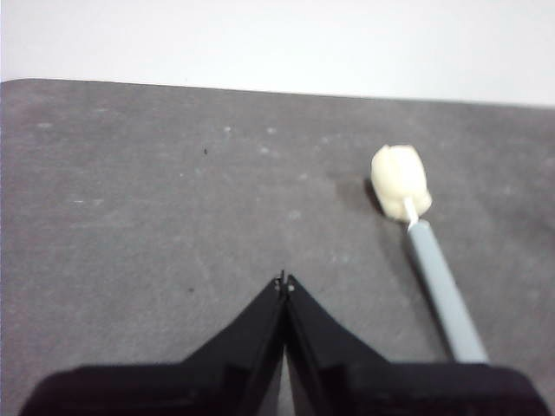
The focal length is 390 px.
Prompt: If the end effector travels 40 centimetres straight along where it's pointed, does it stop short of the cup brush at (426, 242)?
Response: No.

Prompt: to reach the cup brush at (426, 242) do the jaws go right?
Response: Yes.

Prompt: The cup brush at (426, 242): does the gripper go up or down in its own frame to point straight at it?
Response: Down.

